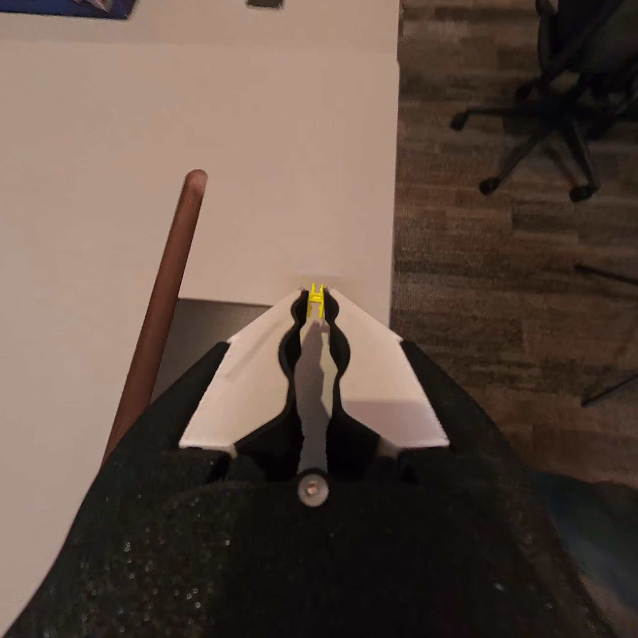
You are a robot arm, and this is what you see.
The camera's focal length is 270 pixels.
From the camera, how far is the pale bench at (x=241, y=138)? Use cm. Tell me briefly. Estimated at 24.3 centimeters.
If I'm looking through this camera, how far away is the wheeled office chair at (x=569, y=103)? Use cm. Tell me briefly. I'd estimate 104.7 centimeters.
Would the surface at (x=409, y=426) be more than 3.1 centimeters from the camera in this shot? yep
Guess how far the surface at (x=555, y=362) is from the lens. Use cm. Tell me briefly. Maybe 101.4 centimeters.
